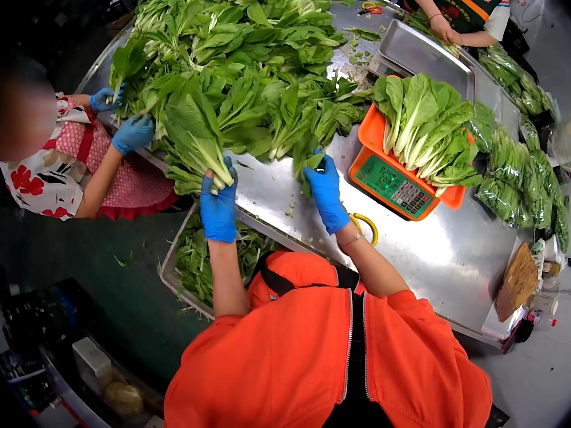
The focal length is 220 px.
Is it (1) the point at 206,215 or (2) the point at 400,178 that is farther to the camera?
(2) the point at 400,178

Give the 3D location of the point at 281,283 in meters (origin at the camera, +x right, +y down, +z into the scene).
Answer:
(-0.007, 0.131, 0.402)

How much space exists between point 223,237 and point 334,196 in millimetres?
219

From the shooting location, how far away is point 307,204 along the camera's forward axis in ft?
1.726

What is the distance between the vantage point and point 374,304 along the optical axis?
0.795 feet

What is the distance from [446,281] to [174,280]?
4.252ft

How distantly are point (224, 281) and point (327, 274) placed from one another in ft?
0.640

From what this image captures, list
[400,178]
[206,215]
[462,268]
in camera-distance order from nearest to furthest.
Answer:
1. [206,215]
2. [400,178]
3. [462,268]

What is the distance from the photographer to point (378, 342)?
0.641ft

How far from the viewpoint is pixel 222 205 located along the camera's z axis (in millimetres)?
387

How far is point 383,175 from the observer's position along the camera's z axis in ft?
1.516

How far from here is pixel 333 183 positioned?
1.362 ft

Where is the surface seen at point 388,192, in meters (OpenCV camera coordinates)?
(0.242, -0.051, 0.478)

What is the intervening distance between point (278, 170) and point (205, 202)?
21.2cm

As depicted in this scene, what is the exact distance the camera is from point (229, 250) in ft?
1.312

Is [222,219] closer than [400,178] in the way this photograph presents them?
Yes

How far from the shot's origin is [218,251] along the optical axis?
15.51 inches

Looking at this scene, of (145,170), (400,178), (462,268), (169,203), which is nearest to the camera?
(400,178)

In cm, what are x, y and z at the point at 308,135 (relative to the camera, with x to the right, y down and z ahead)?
(5.1, -17.3, 46.4)

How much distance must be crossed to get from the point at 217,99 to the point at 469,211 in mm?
781

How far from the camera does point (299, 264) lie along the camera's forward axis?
0.413 meters

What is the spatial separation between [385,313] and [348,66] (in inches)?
25.73
